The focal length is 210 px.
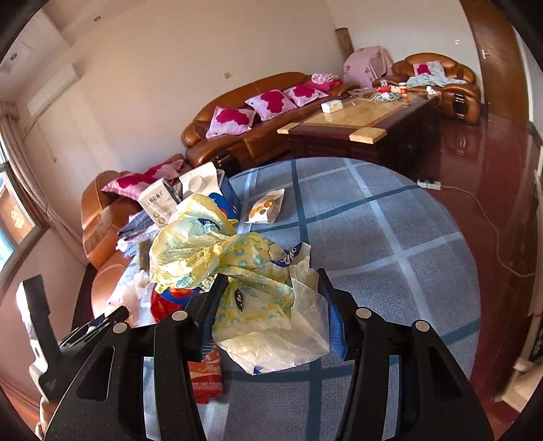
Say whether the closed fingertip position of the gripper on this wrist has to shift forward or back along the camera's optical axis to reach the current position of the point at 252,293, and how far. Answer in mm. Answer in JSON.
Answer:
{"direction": "back", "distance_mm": 23}

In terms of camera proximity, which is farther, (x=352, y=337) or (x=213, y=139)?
(x=213, y=139)

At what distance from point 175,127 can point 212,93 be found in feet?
2.165

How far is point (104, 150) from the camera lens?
1.889 m

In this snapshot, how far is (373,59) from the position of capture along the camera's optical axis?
2.249 metres

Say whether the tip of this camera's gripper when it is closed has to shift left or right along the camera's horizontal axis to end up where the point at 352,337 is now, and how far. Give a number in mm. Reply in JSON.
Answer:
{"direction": "right", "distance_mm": 31}

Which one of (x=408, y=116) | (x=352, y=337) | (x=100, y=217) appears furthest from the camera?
(x=100, y=217)

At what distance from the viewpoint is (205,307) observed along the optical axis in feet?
0.274

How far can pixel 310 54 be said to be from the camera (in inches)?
103.28

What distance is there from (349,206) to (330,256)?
0.293ft

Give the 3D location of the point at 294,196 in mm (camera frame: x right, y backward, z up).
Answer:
(44, -352, 44)

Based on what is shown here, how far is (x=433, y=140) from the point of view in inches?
47.81

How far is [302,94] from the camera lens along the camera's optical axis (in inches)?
85.08

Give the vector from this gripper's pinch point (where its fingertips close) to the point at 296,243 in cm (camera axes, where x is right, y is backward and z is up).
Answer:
(3.6, -14.6, 1.0)

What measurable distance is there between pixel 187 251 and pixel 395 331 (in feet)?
0.364

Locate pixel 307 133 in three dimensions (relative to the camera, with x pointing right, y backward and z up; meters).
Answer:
(0.237, -1.171, 0.536)

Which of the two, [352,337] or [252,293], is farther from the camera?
[252,293]

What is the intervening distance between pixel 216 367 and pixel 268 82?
289.9cm

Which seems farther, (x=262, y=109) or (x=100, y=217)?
(x=262, y=109)

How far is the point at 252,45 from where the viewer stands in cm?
220.4

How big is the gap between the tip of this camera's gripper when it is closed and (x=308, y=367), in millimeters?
101

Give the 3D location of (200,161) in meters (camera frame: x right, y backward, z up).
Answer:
(-0.605, -1.732, 0.540)

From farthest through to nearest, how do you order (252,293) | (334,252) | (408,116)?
(408,116)
(334,252)
(252,293)

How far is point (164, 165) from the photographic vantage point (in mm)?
1768

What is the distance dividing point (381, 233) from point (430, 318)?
0.119m

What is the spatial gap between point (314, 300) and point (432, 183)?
54.11 inches

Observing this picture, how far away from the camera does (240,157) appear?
1.844 metres
